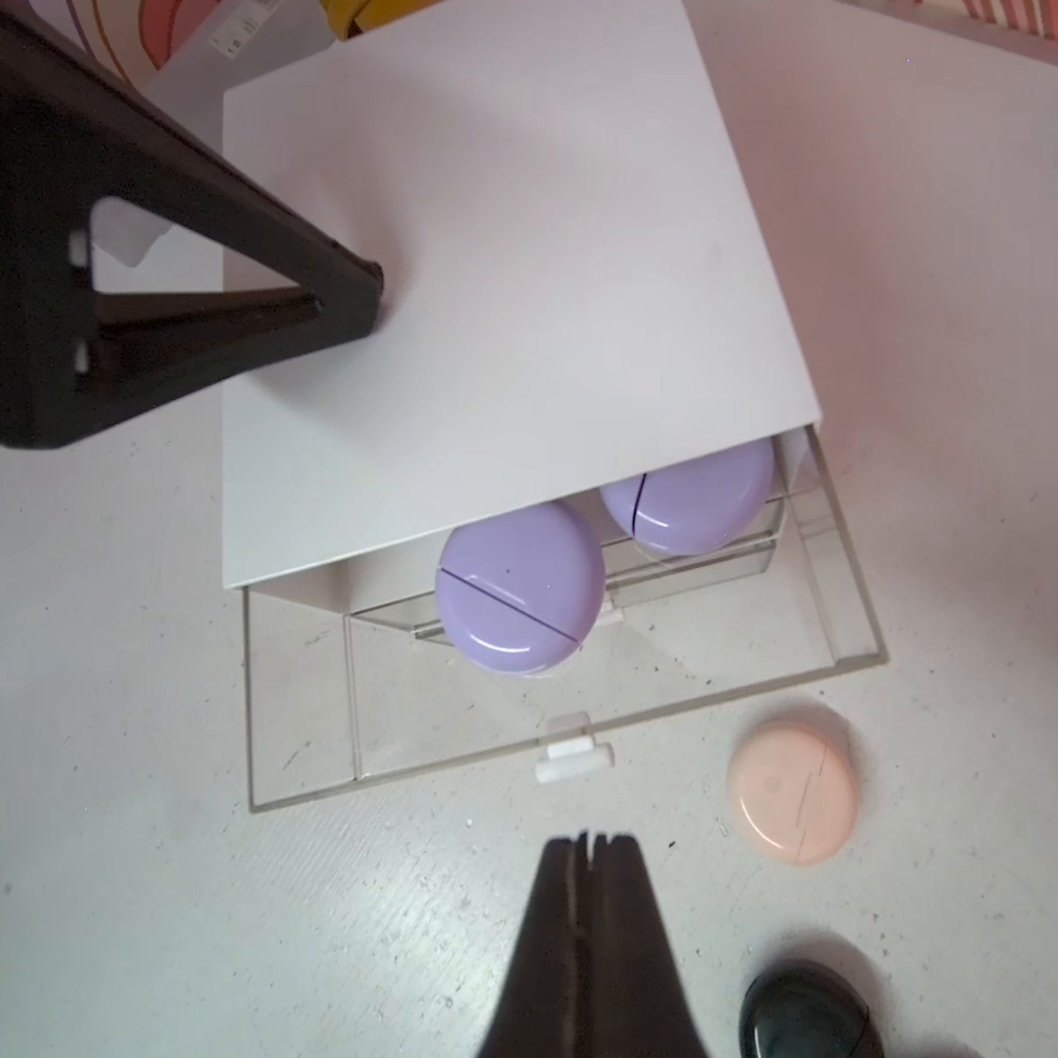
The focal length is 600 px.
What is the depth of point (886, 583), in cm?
26.2
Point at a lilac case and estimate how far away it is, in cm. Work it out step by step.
Location: (521, 575)
Edges: (440, 616), (604, 569)
Apparent span = sqrt((604 - 440)**2 + (616 - 569)**2) = 171 px
Actual span ~ 4.8 cm
Distance = focal length * actual span / apparent span = 600 * 4.8 / 171 = 16.8 cm
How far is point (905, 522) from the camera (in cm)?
26.7
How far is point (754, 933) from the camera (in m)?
0.238
